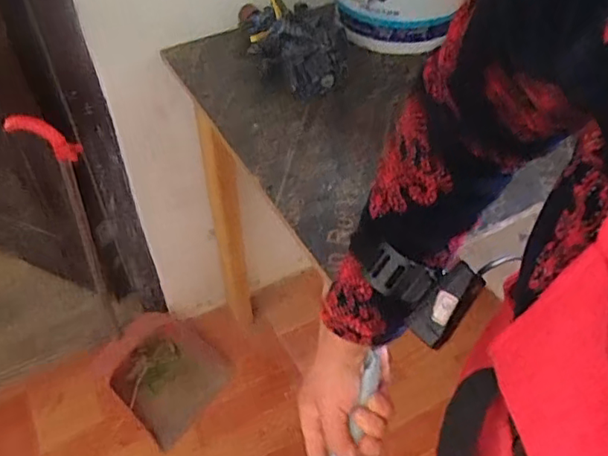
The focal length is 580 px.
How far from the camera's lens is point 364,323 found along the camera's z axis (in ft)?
1.578

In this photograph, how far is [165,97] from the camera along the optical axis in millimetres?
1117

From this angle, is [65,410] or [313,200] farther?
[65,410]

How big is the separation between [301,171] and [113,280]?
0.881 metres

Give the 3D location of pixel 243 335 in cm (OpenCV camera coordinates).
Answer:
(-14.3, 25.4, 137.7)

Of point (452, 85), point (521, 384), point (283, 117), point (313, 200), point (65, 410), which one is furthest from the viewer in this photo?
point (65, 410)

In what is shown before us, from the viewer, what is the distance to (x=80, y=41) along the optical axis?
91.0 cm

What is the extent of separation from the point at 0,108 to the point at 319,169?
79.4 cm

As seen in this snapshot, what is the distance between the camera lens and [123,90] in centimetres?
101.5

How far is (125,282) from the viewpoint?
150.5 cm

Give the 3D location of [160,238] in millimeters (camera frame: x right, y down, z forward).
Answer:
(-339, 25, 1368)

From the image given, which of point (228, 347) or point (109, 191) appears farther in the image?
point (228, 347)

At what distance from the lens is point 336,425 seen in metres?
0.497

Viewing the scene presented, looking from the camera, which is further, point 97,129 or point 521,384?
point 97,129

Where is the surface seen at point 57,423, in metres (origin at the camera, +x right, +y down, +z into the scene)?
(-0.564, 0.448, 1.328)

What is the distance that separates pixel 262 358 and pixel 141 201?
0.457 metres

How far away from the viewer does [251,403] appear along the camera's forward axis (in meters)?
1.328

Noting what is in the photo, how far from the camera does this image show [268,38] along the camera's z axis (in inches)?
36.24

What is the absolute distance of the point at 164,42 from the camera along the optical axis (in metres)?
0.988

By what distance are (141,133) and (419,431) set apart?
2.835ft

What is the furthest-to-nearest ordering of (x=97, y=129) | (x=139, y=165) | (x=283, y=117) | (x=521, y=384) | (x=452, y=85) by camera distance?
(x=139, y=165) > (x=97, y=129) > (x=283, y=117) > (x=452, y=85) > (x=521, y=384)

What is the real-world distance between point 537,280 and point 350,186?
1.570 ft

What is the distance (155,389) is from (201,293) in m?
0.288
